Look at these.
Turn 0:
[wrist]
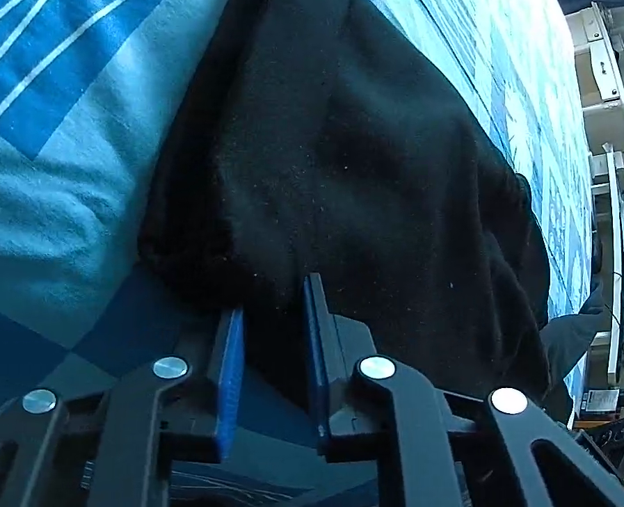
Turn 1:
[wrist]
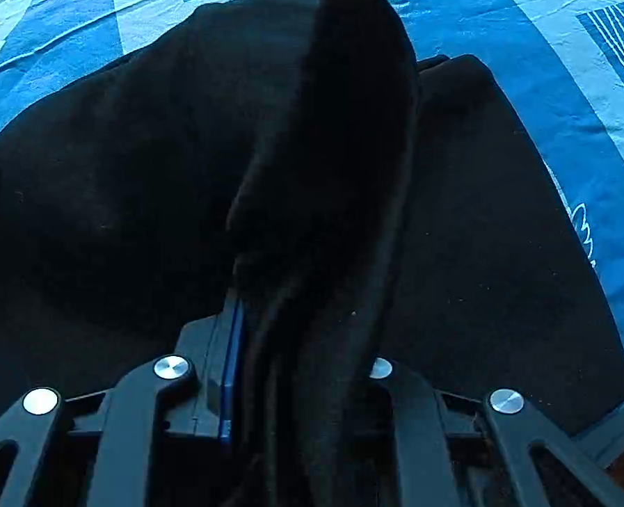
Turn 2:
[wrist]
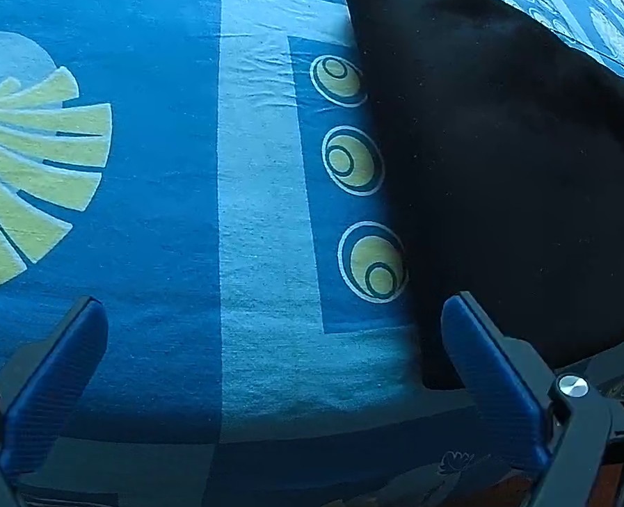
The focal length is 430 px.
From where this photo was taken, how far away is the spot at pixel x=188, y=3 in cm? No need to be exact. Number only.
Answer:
19
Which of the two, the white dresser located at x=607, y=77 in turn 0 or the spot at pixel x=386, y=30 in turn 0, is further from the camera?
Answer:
white dresser located at x=607, y=77 in turn 0
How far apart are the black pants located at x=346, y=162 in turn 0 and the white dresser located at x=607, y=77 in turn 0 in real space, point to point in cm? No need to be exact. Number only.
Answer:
278
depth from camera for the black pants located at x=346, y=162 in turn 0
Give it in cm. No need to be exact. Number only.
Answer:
16
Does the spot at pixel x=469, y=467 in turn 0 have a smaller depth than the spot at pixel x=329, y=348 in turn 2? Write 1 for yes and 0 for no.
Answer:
1
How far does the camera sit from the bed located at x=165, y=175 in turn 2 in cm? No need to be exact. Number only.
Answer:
15
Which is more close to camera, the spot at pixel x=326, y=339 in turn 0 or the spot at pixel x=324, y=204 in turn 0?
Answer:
spot at pixel x=326, y=339 in turn 0
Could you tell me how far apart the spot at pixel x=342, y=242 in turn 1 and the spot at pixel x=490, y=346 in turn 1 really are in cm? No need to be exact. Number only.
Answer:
7
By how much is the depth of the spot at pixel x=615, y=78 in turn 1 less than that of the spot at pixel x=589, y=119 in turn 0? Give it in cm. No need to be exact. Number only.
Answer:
189
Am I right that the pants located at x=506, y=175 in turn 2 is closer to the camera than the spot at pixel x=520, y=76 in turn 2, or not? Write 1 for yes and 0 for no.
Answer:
1
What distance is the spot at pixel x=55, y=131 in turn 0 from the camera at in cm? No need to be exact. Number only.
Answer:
10
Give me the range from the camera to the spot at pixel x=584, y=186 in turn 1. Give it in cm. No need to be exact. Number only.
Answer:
17
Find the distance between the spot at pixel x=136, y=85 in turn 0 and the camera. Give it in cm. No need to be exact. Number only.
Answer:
11
